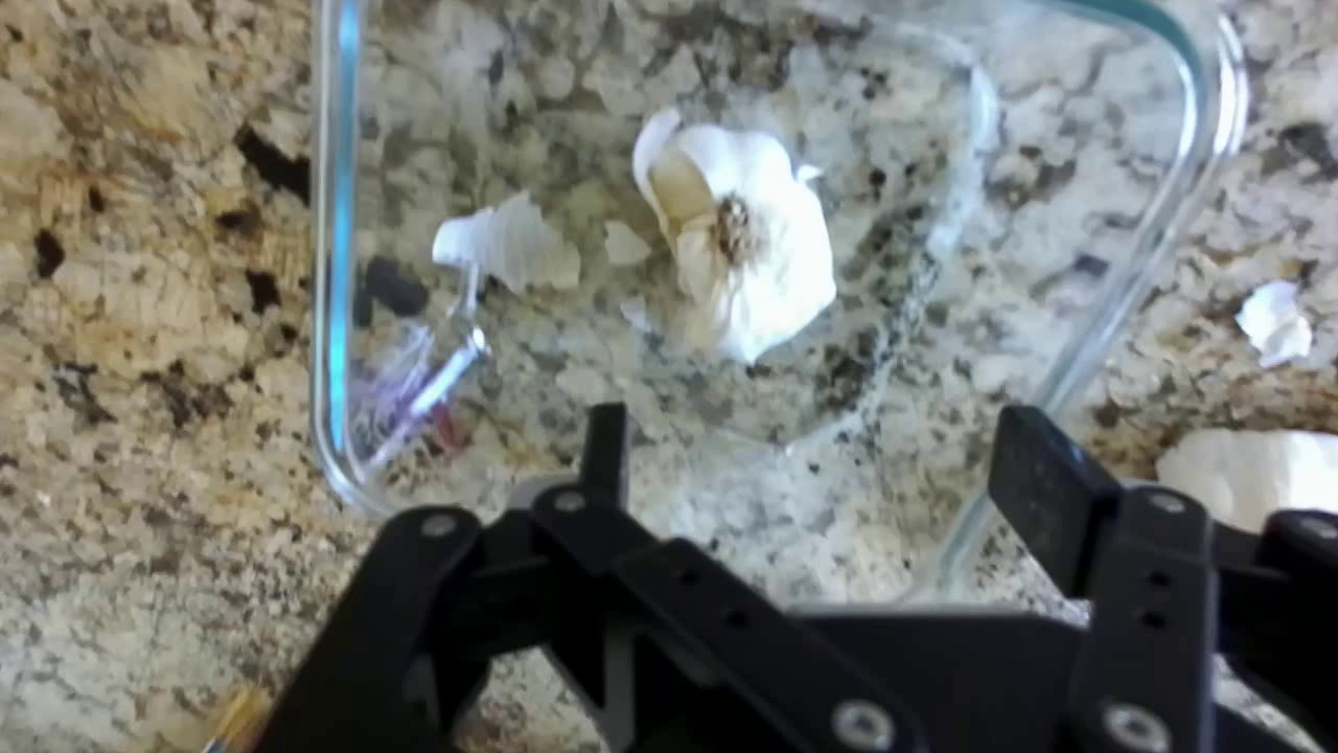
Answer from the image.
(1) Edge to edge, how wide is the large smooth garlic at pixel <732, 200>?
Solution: Roughly 0.038m
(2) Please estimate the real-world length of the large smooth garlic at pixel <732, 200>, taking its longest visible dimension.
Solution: Roughly 0.055m
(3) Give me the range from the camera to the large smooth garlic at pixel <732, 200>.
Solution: Roughly 0.176m
